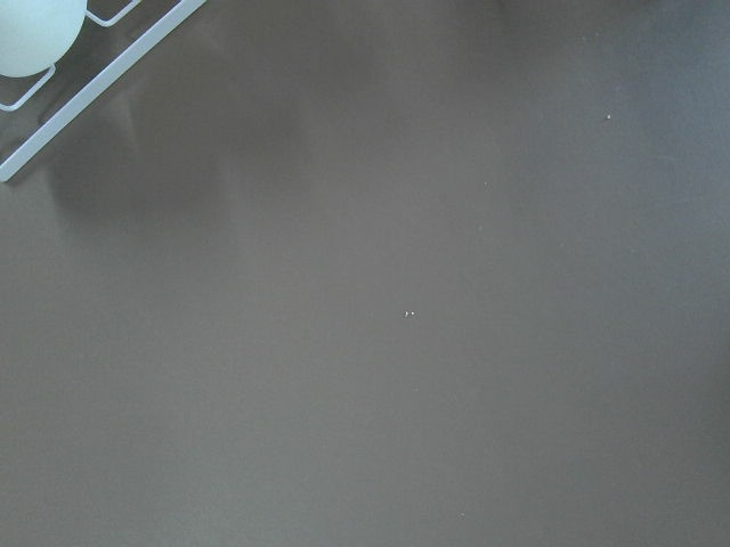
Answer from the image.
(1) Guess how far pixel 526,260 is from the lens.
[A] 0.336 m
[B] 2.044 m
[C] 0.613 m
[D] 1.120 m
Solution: A
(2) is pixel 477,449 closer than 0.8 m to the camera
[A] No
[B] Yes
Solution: B
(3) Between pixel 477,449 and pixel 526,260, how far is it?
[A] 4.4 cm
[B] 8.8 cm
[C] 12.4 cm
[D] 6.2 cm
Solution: C
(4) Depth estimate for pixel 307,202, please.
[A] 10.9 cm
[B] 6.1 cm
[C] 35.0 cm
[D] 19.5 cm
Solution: C
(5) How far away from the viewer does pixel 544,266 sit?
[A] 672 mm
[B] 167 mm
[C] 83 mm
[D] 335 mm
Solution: D
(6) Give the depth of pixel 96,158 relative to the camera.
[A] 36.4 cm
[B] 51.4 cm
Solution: A
